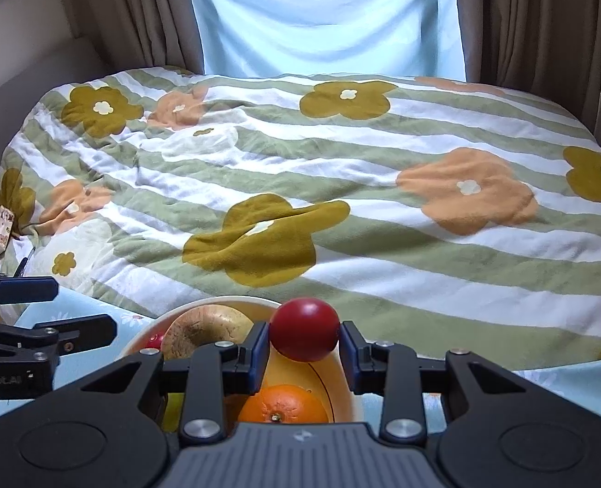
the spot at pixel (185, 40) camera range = 1274 mm
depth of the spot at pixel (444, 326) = 437 mm
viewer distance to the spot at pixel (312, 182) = 696 mm
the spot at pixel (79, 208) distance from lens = 799 mm
